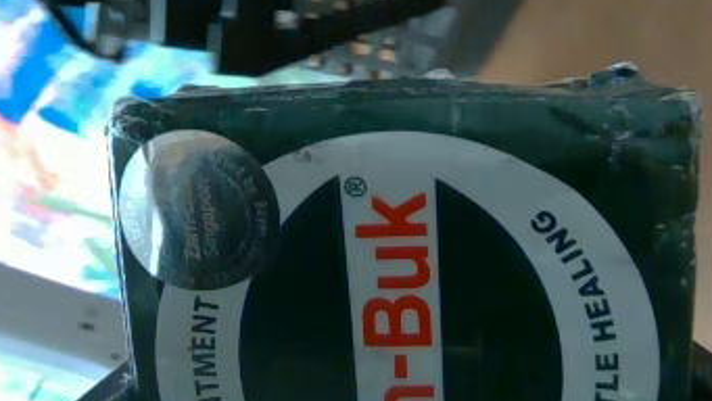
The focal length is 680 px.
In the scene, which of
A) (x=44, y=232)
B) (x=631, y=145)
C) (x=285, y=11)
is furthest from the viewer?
(x=44, y=232)

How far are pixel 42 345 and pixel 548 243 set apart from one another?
0.456 meters

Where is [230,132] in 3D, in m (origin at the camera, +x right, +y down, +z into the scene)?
(-0.012, -0.007, 0.067)

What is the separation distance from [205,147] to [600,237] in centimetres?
4.0

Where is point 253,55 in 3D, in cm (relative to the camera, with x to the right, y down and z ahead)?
(-3.5, -5.0, 22.9)

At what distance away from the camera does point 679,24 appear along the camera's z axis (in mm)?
304

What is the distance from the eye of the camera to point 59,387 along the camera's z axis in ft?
1.563

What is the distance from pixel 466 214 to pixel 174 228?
2.9cm

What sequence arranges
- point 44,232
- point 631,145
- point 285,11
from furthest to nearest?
point 44,232 → point 285,11 → point 631,145

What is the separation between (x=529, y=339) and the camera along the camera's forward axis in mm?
71

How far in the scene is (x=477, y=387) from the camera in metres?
0.073

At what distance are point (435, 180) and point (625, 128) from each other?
19mm

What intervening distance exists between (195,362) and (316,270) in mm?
17

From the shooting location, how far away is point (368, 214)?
0.068 m

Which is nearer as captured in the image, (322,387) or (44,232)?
(322,387)

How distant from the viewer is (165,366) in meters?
0.076

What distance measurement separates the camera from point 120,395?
0.080m

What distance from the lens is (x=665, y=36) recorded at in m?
0.312

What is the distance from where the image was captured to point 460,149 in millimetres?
65

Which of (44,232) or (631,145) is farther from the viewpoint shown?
(44,232)

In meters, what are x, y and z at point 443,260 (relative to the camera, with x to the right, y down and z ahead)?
(0.009, 0.006, 0.069)
